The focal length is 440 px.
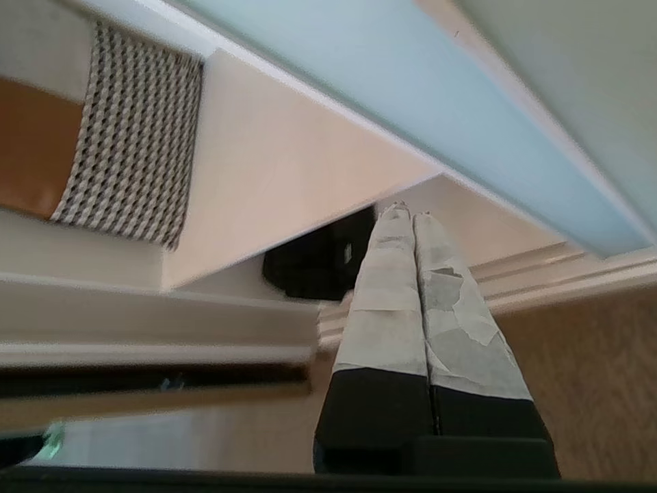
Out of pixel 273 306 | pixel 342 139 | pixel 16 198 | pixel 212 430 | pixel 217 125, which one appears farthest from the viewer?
pixel 212 430

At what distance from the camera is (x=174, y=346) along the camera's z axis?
97.7 cm

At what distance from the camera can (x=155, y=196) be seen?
892 millimetres

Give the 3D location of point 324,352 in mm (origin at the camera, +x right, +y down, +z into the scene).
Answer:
(-10, 312, 1299)

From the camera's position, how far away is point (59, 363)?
89.6 cm

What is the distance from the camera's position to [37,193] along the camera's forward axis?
30.46 inches

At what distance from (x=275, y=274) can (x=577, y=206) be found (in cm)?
73.9

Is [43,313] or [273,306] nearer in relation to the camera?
[43,313]

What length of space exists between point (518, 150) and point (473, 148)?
45 mm

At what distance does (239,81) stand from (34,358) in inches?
24.84

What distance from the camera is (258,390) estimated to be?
1231mm

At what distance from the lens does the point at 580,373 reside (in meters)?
0.83

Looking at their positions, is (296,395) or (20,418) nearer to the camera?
(20,418)

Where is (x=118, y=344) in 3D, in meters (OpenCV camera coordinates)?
(-0.409, 0.193, 0.896)

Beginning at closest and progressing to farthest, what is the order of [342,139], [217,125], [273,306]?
[342,139]
[217,125]
[273,306]

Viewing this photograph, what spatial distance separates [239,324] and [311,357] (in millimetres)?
290

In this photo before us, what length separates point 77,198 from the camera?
2.656 ft

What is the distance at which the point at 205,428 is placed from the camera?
1668 millimetres

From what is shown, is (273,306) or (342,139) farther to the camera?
(273,306)

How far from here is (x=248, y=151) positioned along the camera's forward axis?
80.0 cm

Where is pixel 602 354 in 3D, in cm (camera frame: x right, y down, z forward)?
(53.9, 21.3, 81.0)

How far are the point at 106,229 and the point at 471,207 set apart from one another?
0.76m

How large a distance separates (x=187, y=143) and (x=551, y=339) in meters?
0.86
